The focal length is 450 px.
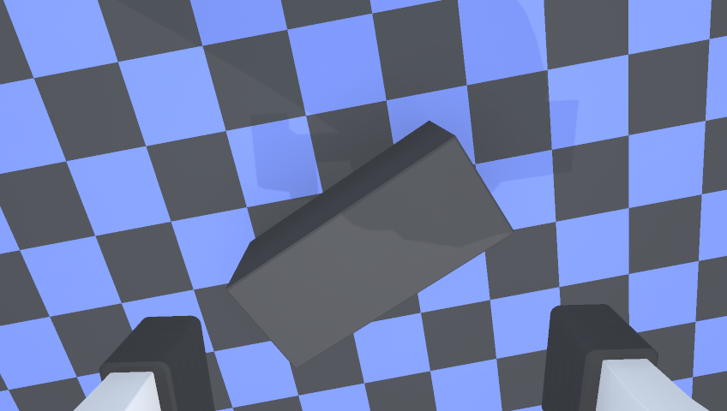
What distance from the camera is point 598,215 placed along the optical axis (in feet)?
0.740

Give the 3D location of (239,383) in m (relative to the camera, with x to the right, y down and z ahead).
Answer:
(-0.068, 0.097, 0.244)

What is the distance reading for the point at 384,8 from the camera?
0.192m

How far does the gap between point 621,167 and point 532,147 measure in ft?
0.154

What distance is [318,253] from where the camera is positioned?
0.169 metres

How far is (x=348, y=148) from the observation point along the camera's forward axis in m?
0.209

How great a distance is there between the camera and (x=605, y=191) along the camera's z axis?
0.222 metres

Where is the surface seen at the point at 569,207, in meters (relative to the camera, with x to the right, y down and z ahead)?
(0.103, 0.001, 0.223)

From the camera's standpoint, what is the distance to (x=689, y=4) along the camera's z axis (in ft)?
0.649

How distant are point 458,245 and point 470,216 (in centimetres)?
1.2

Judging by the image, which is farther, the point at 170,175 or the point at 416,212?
the point at 170,175

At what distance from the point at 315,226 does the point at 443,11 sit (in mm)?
109

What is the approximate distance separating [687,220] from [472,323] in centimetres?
12.1

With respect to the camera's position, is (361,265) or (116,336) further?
(116,336)

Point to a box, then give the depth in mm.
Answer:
(368, 244), 169 mm

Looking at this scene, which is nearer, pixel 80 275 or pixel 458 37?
pixel 458 37

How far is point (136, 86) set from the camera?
197 mm

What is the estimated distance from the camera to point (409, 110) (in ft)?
0.674
